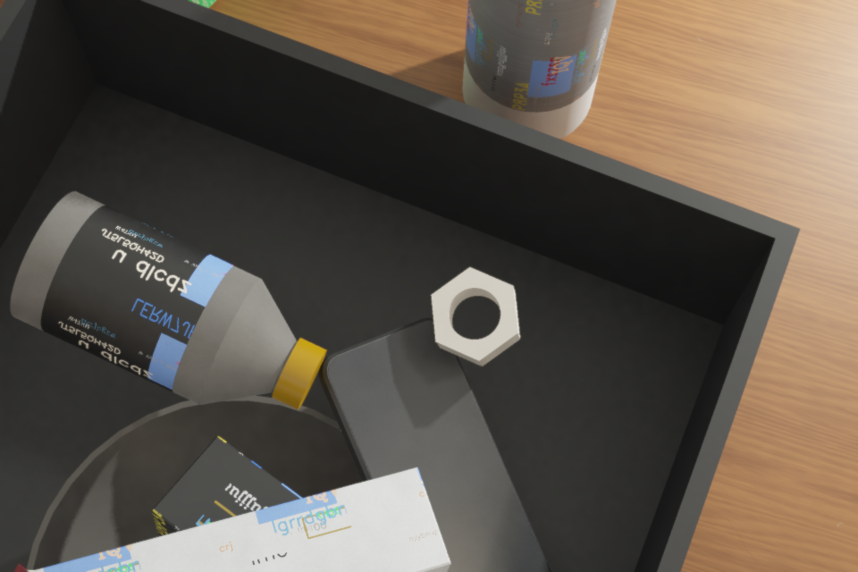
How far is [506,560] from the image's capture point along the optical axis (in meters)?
0.650

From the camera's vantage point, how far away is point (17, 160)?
0.744 meters

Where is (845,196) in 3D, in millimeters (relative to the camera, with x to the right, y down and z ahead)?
(236, -51, 786)

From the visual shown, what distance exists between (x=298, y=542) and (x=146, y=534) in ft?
0.480

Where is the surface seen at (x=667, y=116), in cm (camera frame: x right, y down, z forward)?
(13.8, -9.8, 80.3)

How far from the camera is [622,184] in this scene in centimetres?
65.7

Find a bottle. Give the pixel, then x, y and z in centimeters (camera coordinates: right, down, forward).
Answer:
(159,307), at (-11.6, 0.9, 59.8)

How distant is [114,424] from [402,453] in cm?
17.6

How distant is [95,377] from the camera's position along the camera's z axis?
73.8 centimetres

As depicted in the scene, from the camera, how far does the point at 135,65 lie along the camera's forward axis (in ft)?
2.493

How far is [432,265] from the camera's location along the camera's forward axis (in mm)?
764

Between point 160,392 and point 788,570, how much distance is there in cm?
33.8

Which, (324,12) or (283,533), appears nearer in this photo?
(283,533)

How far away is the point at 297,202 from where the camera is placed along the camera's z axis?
30.59 inches

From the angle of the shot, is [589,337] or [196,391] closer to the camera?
[196,391]

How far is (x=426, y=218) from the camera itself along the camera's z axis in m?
0.774

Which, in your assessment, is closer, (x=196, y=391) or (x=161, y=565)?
(x=161, y=565)

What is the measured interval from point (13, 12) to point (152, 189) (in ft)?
0.439
